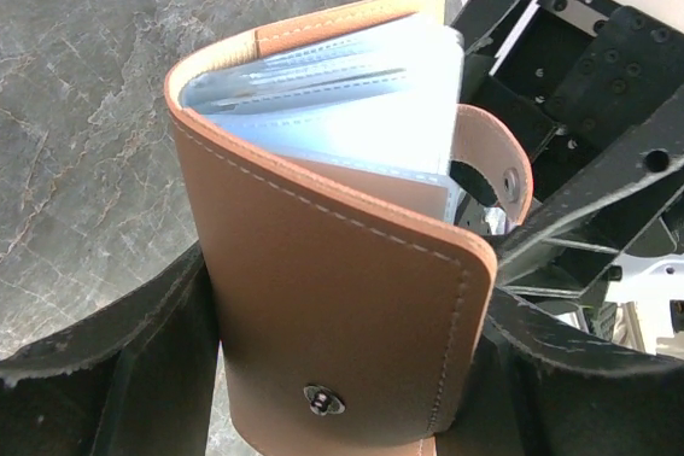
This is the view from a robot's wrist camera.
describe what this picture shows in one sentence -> A brown stitched card wallet with clear plastic sleeves is held between black gripper fingers, above a grey stone-patterned surface.
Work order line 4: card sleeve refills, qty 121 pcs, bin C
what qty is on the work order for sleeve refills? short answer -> 121 pcs
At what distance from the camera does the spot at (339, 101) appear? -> roughly 10.9 centimetres
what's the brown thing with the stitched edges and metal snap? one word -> Wallet
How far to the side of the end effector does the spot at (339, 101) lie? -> right by 0.4 centimetres
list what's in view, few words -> brown card wallet, clear plastic sleeves, black gripper, grey marbled surface
